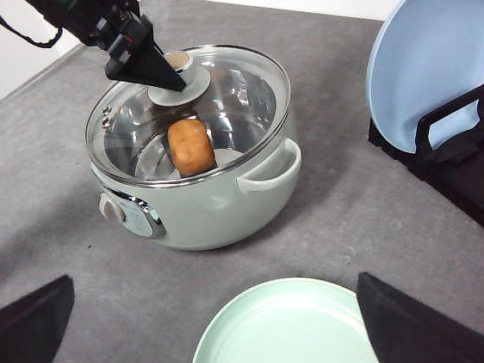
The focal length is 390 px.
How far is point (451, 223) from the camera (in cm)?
43.1
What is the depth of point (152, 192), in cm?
38.3
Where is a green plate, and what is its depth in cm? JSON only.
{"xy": [288, 341], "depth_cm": 38.2}
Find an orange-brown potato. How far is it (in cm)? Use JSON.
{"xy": [192, 150], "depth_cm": 45.9}
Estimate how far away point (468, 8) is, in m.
0.436
